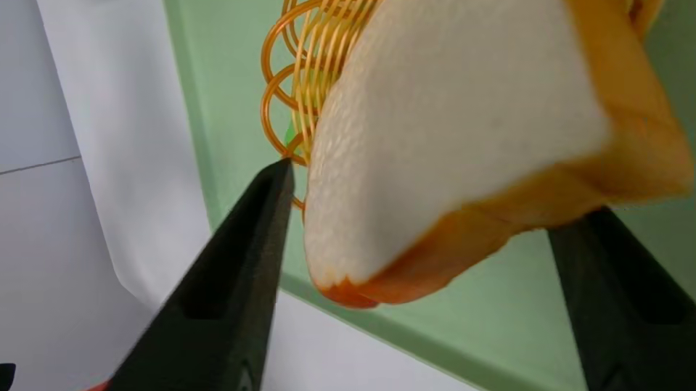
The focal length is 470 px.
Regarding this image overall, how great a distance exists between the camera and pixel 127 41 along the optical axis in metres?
0.455

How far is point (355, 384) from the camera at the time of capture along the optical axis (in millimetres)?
323

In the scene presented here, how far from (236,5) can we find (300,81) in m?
0.131

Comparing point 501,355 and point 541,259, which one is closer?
point 541,259

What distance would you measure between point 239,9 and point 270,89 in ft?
0.409

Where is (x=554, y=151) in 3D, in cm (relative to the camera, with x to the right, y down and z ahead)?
(3.8, -0.8, 8.4)

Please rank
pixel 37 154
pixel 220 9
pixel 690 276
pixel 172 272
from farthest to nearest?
pixel 37 154 > pixel 172 272 > pixel 220 9 > pixel 690 276

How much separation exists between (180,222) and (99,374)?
0.507m

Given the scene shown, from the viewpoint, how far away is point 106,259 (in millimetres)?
792

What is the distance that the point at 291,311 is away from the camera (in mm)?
363

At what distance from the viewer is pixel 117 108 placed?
0.530 meters

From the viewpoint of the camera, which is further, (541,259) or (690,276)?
(541,259)

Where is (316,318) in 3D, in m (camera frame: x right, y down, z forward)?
(-0.022, 0.088, 0.338)

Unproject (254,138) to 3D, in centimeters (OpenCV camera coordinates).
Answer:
(-6.4, -3.9, 32.9)

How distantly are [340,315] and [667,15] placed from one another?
0.240m

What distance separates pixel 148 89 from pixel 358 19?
0.333 metres

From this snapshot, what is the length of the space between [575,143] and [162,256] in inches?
21.44

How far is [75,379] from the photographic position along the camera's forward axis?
2.607 ft

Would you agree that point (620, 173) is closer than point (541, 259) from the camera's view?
Yes

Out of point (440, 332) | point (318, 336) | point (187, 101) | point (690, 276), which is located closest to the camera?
point (690, 276)

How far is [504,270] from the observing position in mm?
204

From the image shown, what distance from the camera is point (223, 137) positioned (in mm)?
361

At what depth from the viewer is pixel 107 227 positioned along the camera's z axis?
27.96 inches
